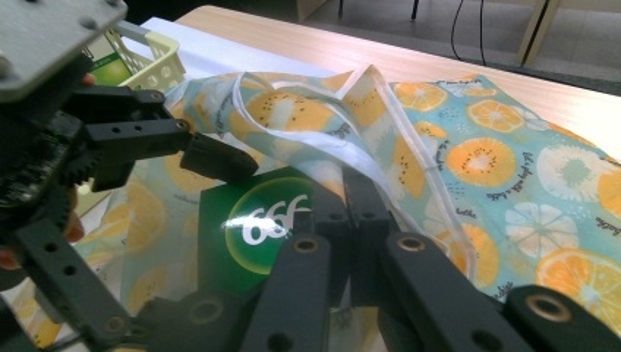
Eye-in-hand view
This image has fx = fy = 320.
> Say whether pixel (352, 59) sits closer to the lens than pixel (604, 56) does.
yes
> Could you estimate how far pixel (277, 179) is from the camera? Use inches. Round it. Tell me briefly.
Looks like 7 inches.
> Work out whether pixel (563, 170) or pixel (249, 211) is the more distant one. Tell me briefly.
Probably pixel (563, 170).
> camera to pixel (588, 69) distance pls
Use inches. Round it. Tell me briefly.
47 inches or so.
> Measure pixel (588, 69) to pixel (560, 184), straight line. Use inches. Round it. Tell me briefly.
Approximately 54 inches.
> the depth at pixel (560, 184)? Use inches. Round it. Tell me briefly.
I'd estimate 8 inches.
